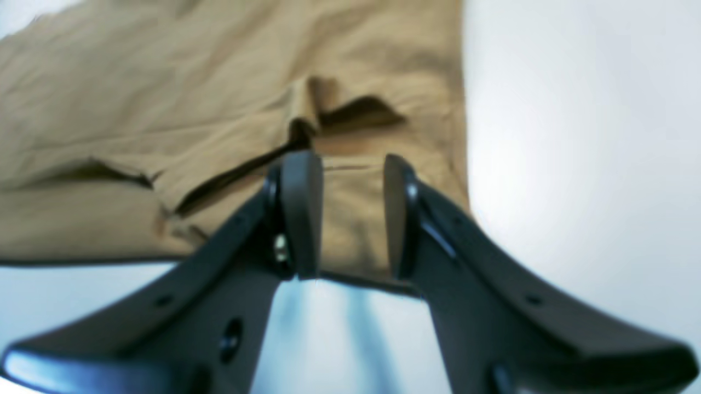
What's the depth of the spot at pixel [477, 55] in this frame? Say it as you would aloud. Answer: Nineteen centimetres.
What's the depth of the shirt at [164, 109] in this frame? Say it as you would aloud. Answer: Twenty-four centimetres.
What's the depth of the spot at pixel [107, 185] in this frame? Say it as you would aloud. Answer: Twenty-two centimetres.
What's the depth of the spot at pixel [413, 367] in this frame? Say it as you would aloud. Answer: Fifteen centimetres.
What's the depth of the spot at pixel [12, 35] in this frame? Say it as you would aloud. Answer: Thirty-two centimetres.
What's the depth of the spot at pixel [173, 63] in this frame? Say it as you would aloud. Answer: Twenty-six centimetres.
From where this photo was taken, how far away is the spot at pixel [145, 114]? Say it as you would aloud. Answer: Twenty-five centimetres.
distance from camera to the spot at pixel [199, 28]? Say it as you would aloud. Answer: Twenty-six centimetres.
